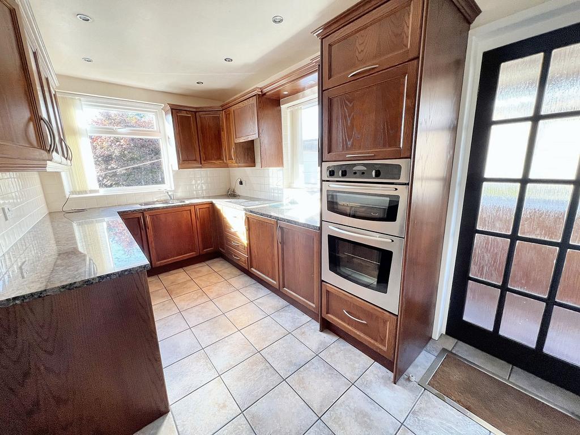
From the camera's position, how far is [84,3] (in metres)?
1.52

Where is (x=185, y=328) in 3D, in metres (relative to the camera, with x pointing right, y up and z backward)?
(-0.91, -0.97, -2.05)

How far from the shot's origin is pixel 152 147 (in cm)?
345

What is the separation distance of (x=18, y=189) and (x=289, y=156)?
2426 millimetres

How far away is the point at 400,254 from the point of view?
1330mm

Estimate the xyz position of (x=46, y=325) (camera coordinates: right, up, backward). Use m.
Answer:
(-0.98, -0.44, -0.95)

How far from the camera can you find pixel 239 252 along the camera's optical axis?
9.76 feet

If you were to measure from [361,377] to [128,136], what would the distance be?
3.84 m

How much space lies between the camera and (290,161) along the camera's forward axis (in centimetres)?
292

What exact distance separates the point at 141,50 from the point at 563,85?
3.07m

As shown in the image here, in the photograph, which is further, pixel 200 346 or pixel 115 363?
pixel 200 346

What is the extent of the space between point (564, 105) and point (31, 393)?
2846 millimetres

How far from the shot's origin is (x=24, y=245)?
4.92 ft

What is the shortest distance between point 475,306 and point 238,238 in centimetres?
238

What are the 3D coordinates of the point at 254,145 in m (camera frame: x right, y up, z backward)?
(-0.52, 1.05, -3.42)

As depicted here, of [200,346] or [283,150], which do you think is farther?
[283,150]

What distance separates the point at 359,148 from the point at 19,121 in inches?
65.2

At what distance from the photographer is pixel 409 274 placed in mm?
1382

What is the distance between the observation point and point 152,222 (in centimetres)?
293

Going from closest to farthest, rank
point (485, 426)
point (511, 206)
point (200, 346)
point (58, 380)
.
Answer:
point (58, 380), point (485, 426), point (511, 206), point (200, 346)

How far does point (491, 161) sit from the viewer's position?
150 cm

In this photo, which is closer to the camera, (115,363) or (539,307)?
(115,363)

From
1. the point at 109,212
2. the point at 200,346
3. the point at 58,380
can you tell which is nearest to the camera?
the point at 58,380
